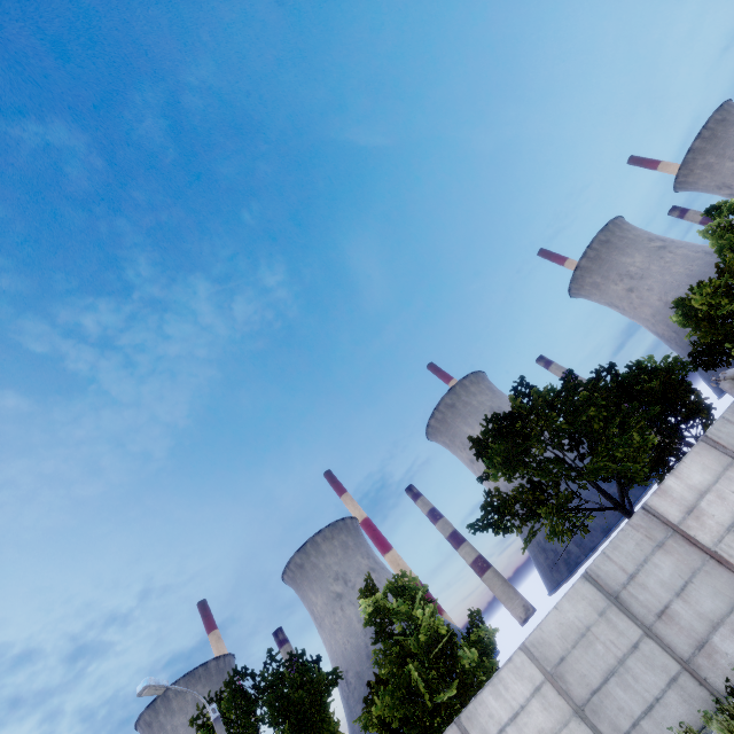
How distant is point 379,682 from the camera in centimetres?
1711

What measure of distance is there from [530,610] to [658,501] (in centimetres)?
8611

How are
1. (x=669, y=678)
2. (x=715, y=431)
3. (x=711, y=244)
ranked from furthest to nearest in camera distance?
(x=711, y=244) → (x=715, y=431) → (x=669, y=678)

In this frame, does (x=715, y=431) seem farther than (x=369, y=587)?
No

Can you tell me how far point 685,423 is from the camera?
661 inches

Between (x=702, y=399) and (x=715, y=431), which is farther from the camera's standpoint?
(x=702, y=399)

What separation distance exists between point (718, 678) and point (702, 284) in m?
14.4

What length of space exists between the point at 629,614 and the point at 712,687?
2055 mm

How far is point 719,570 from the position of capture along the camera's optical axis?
1033 cm

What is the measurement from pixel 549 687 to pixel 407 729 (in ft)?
16.5

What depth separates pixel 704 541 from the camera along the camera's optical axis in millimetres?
10695

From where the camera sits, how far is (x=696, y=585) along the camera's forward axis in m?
10.4

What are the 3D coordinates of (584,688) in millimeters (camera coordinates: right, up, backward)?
(6075, -8992, -10258)

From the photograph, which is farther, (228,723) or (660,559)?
(228,723)

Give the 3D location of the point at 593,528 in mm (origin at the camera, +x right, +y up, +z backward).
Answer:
(41313, -29390, -66938)

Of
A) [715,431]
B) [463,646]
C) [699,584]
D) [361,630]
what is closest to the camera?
[699,584]

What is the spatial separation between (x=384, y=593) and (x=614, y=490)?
70752 mm

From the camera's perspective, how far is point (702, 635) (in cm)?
988

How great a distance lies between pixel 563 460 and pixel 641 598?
6.32 metres

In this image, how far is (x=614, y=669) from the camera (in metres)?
10.2

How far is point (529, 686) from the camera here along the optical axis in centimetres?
1070

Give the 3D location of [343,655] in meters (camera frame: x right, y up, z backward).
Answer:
(-5.03, -61.75, -78.56)

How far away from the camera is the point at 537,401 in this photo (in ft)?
49.2
